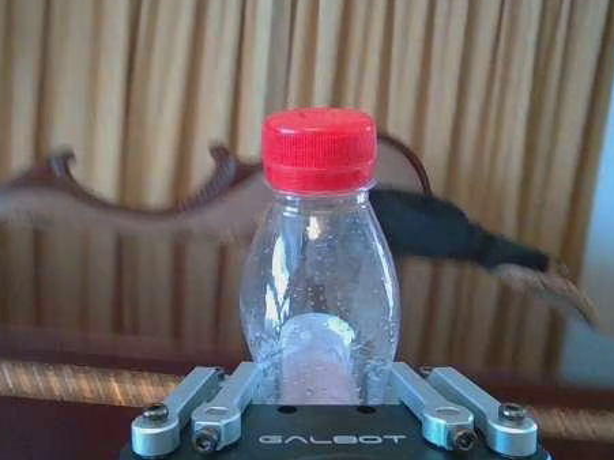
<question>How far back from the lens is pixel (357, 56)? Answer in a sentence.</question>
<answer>Pixel (357, 56) sits about 8.1 feet away.</answer>
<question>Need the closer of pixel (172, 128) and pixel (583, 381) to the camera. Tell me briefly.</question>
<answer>Pixel (583, 381), it seems.</answer>
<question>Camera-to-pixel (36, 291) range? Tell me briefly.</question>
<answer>Close to 1.5 feet.</answer>
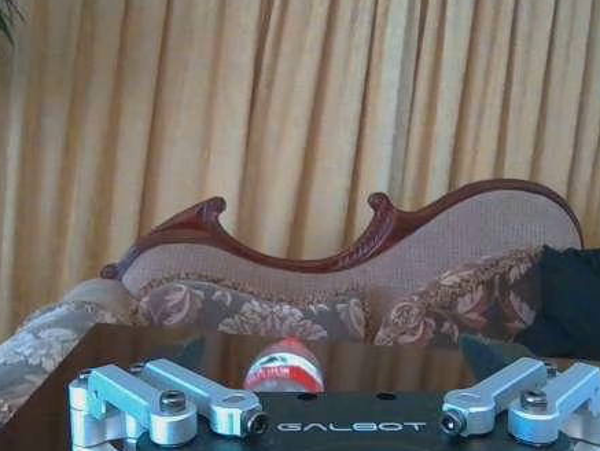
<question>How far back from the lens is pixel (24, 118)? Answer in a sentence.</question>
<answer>Pixel (24, 118) sits about 7.2 feet away.</answer>
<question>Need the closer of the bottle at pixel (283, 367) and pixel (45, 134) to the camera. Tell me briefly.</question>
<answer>The bottle at pixel (283, 367), it seems.</answer>
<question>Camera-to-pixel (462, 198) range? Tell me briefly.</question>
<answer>Close to 6.2 feet.</answer>
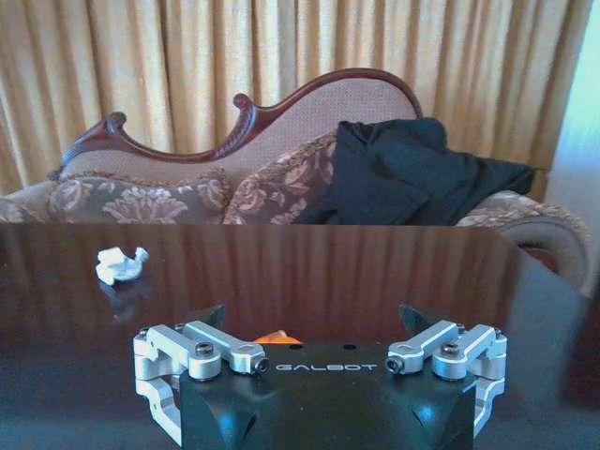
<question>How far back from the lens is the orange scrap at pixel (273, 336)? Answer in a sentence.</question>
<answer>The orange scrap at pixel (273, 336) sits about 0.9 feet away.</answer>
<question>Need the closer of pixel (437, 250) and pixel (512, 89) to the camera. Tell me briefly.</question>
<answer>Pixel (437, 250), it seems.</answer>
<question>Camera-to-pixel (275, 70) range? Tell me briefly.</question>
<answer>Close to 6.5 feet.</answer>
